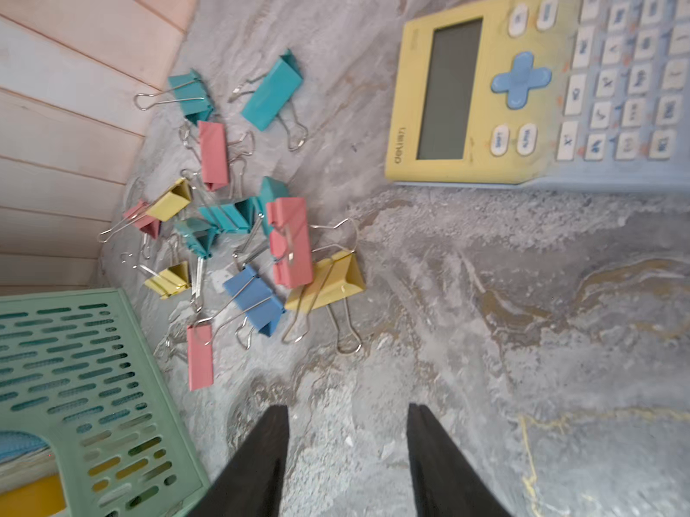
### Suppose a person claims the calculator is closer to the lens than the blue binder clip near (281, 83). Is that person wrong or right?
Right.

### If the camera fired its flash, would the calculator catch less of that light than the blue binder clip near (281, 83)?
No.

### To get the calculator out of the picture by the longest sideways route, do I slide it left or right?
Left.

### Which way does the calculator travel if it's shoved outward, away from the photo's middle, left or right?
Right.

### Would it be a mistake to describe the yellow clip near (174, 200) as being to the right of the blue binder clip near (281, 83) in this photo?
Yes.

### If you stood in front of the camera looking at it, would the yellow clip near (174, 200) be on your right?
Yes.

